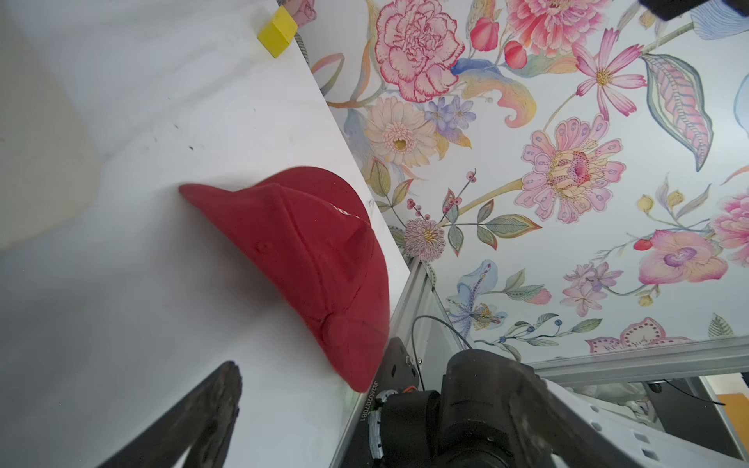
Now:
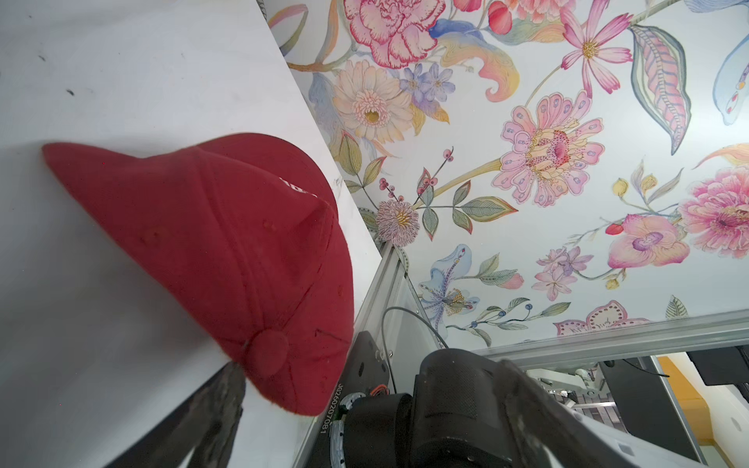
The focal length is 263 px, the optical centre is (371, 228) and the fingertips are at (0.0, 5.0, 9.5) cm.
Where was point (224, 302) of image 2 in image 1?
[305, 293]
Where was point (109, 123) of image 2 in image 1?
[213, 166]
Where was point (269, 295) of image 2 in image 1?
[335, 289]
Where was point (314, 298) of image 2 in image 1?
[363, 295]
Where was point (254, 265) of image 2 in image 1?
[324, 268]
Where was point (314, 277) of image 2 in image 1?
[362, 280]
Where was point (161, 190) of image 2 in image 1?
[263, 217]
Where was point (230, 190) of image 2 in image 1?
[304, 215]
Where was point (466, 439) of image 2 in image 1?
[485, 421]
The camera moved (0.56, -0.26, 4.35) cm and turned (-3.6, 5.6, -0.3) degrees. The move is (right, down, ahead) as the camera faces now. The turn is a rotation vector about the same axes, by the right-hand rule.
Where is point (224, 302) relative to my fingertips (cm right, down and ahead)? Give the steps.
In image 1: (305, 293)
Lens distortion: small
Corrected for the turn = (305, 293) rotated by (3.6, -5.6, 0.3) degrees = (278, 277)
Parallax in x = 278 - 224 = 54 px
Pixels from centre = 278 - 371 = -93 px
Depth = (focal length * move right - pixels from centre * move ahead) / parallax = (263 * 0.56 - (-93) * 4.35) / 54 = (147.28 - (-404.55)) / 54 = 551.83 / 54 = 10.2 cm
Right of the camera: about -5.7 cm
Down from the camera: about 2.7 cm
Offset = (right, down, depth) - fingertips = (-5.7, 2.7, 10.2) - (0.0, 5.0, 9.5) = (-5.7, -2.3, 0.7) cm
Between the fingers? no
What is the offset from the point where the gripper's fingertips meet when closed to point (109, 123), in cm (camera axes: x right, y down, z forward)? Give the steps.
In image 1: (213, 166)
Lens distortion: small
Corrected for the turn = (213, 166) rotated by (3.6, -5.6, 0.3) degrees = (173, 142)
Parallax in x = 173 - 109 = 64 px
Pixels from centre = 173 - 371 = -198 px
Depth = (focal length * move right - pixels from centre * move ahead) / parallax = (263 * 0.56 - (-198) * 4.35) / 64 = (147.28 - (-861.3)) / 64 = 1008.58 / 64 = 15.8 cm
Right of the camera: about -15.8 cm
Down from the camera: about -5.9 cm
Offset = (right, down, depth) - fingertips = (-15.8, -5.9, 15.8) - (0.0, 5.0, 9.5) = (-15.8, -10.9, 6.3) cm
Between the fingers? no
